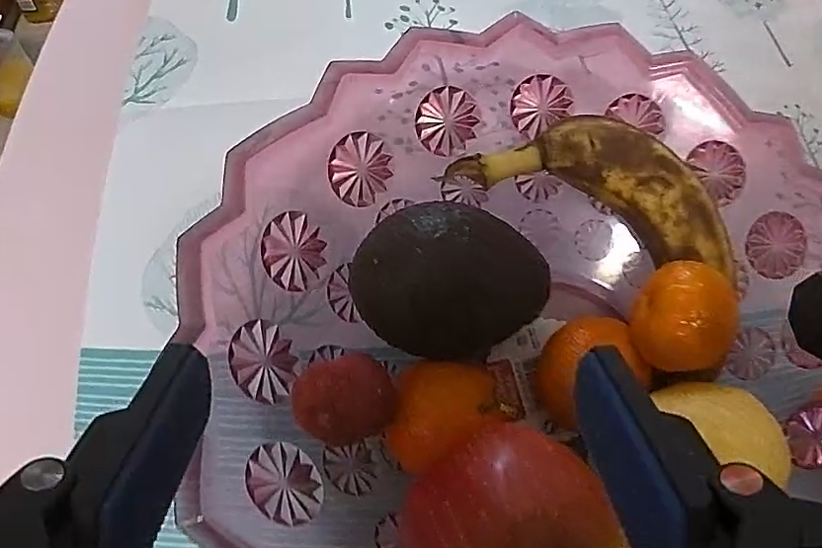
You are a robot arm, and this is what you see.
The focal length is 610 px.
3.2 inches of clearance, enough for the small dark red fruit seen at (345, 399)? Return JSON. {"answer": true}
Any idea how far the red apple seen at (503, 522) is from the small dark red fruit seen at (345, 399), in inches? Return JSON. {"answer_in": 2.5}
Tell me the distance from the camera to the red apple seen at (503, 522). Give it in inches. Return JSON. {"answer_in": 5.7}
